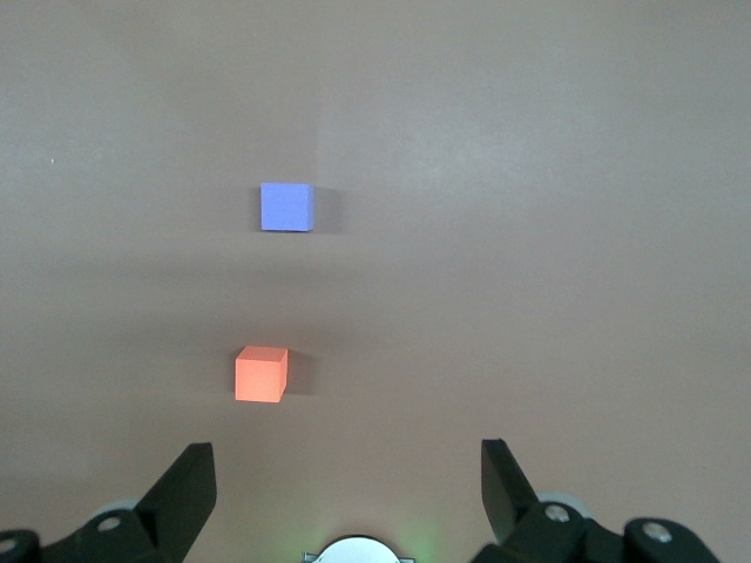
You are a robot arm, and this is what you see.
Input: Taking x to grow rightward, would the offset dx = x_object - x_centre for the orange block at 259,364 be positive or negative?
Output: Negative.
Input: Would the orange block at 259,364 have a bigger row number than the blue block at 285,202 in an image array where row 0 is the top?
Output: Yes.
